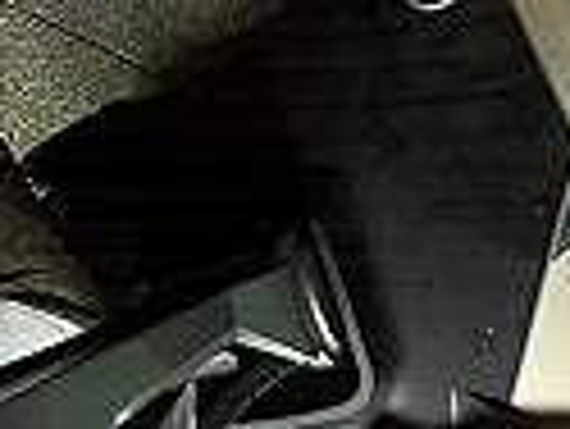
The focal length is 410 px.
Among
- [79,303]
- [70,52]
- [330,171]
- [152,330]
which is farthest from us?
[70,52]

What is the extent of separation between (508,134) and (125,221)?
41.8 cm

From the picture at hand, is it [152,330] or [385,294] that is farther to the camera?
[385,294]

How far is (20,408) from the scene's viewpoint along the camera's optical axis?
11.9 cm

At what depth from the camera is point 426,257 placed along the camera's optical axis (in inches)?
14.78

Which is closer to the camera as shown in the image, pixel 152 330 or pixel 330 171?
pixel 152 330

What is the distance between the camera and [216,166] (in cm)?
45.6

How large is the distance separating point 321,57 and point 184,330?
12.67 inches

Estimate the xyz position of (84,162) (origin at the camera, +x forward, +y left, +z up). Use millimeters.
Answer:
(528, 262, 69)

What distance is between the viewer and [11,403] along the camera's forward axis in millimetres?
118

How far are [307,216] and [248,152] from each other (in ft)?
0.320

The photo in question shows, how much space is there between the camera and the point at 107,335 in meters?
0.194

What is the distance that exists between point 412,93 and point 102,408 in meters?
0.357

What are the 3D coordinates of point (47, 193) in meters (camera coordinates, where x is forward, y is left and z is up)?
(0.545, 0.321, 0.028)

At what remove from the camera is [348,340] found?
1.198 feet

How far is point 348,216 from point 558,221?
0.171 meters

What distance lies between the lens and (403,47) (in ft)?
1.296

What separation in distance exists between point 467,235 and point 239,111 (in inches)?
10.26

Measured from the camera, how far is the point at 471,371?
36.1 cm

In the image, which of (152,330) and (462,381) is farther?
(462,381)

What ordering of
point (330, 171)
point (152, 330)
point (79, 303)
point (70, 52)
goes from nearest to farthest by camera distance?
point (152, 330), point (79, 303), point (330, 171), point (70, 52)

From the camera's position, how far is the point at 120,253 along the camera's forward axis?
49.8 cm

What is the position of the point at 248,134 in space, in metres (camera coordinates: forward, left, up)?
(0.444, 0.040, 0.086)
